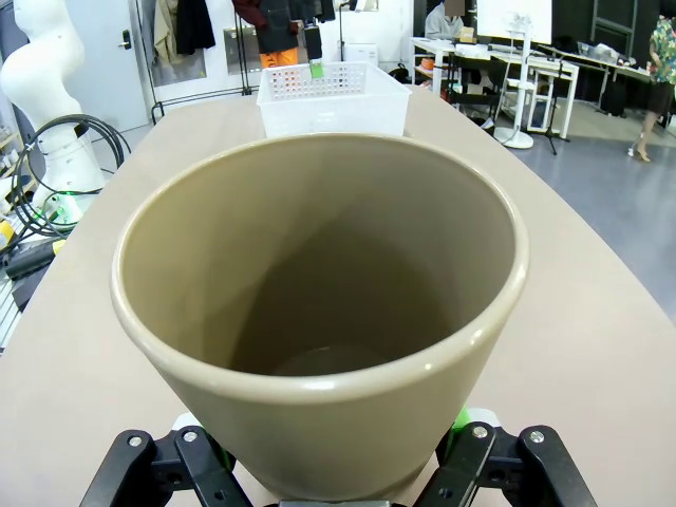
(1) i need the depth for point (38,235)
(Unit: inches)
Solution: I'd estimate 23.0 in.
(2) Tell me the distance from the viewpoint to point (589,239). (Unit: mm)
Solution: About 341 mm from the camera.
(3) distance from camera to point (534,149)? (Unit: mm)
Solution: I'd say 2650 mm.
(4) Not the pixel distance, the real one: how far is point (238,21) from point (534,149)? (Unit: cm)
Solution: It's about 290.8 cm.
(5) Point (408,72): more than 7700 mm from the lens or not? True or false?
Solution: False.
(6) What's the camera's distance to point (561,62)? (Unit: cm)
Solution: It's about 242.3 cm away.
